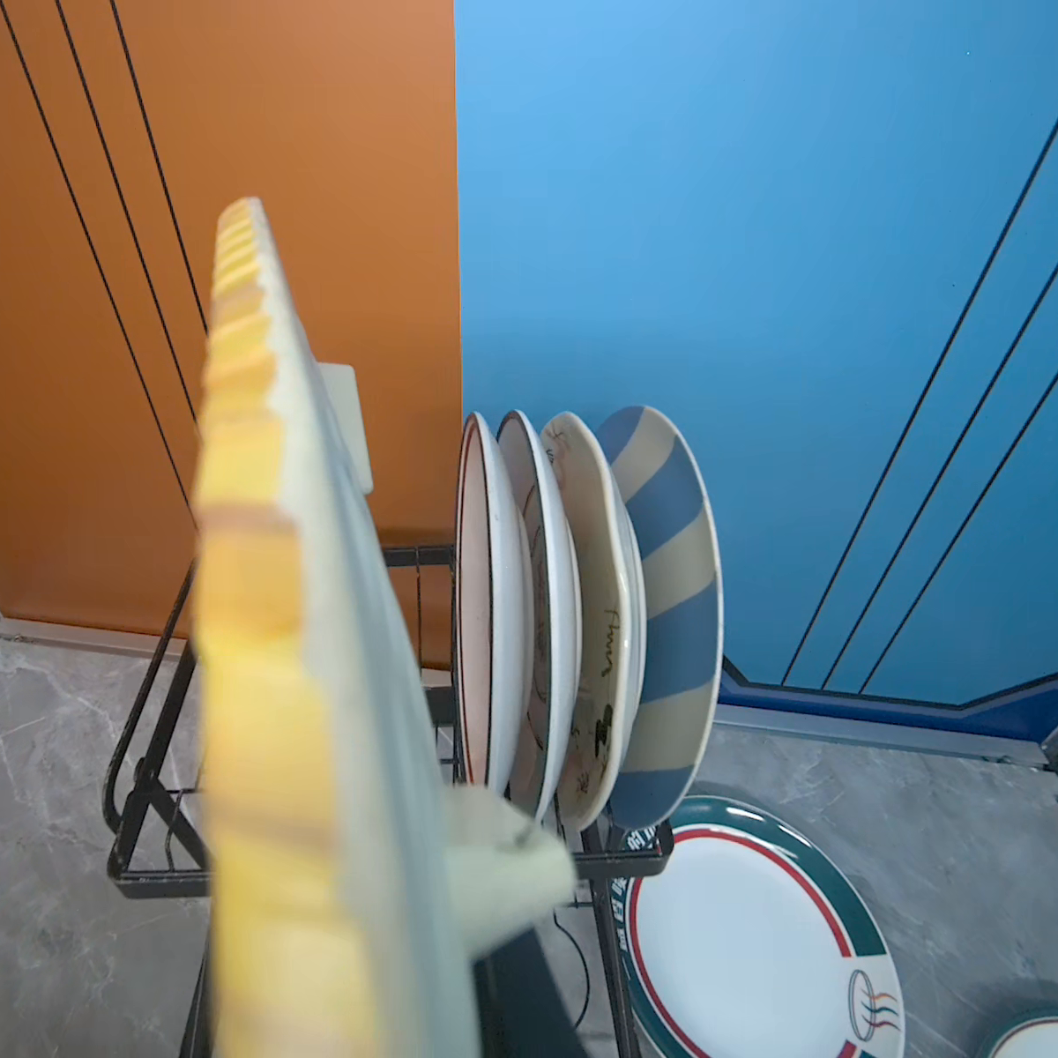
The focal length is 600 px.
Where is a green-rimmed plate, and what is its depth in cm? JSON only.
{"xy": [754, 949], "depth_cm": 44.6}
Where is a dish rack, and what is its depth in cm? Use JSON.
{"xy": [607, 861], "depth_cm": 27.2}
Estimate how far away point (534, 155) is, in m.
0.363
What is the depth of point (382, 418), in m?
0.493
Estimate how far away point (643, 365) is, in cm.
42.9
